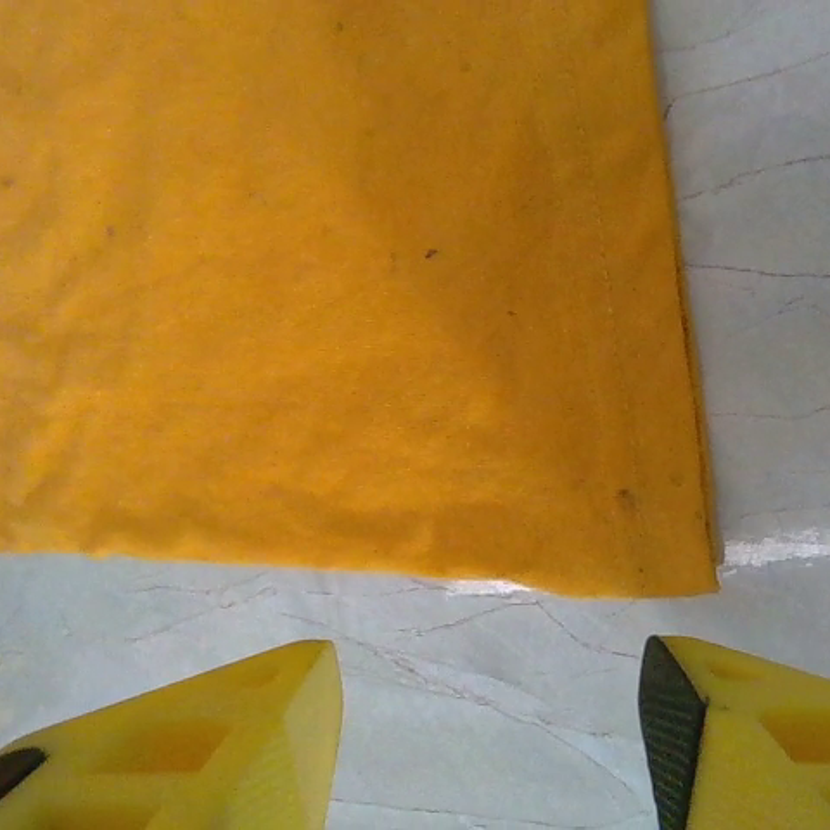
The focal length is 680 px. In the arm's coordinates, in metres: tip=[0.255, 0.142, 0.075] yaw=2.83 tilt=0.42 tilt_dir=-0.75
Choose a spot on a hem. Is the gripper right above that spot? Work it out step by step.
Hem: pixel (651, 381)
Going straight down, the gripper lands at: (597, 501)
Offset right in the image ≈ 0.010 m
Offset up in the image ≈ 0.027 m
Image right, in the arm's axes = (cos(yaw), sin(yaw)) = (cos(2.83), sin(2.83)) = (-0.952, 0.307)
Image up, in the arm's axes = (-sin(yaw), cos(yaw)) = (-0.307, -0.952)
Move = offset right * image right + offset up * image up = 0.010 * (-0.952, 0.307) + 0.027 * (-0.307, -0.952) = (-0.018, -0.023) m
Goal = tip + move = (0.255, 0.142) + (-0.018, -0.023) = (0.237, 0.119) m
Distance to move = sqrt((-0.018)^2 + (-0.023)^2) = 0.029 m
Lined up (within 0.02 m)? 0.029 >= 0.02, so no
